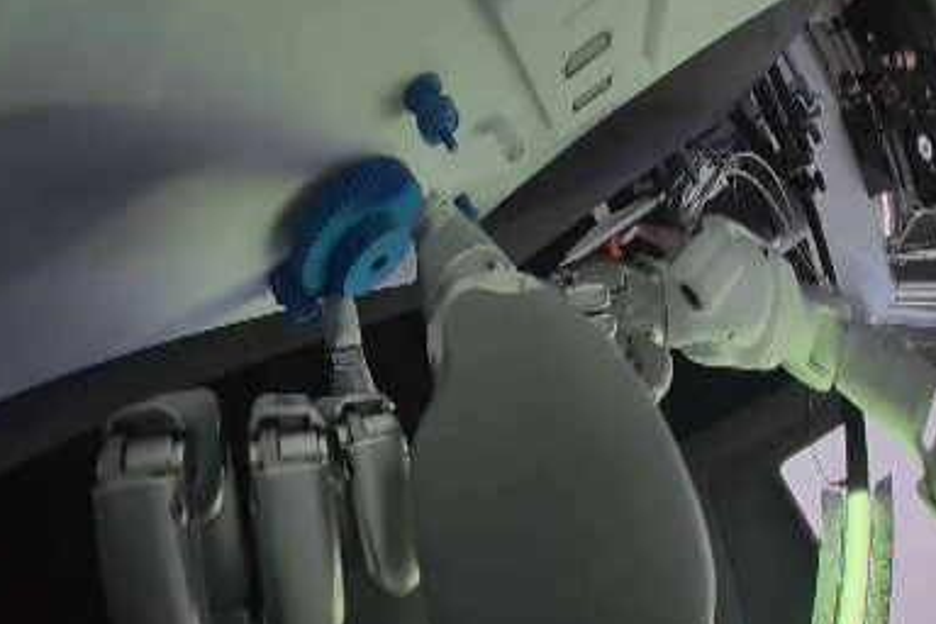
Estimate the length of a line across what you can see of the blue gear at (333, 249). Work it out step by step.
Actual size: about 7.7 cm
Endpoints: (277, 299), (413, 180)
Apparent size = sqrt((413 - 277)^2 + (299 - 180)^2) = 181 px
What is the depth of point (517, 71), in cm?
10.8
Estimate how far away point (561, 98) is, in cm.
12.7
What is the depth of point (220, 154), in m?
0.071
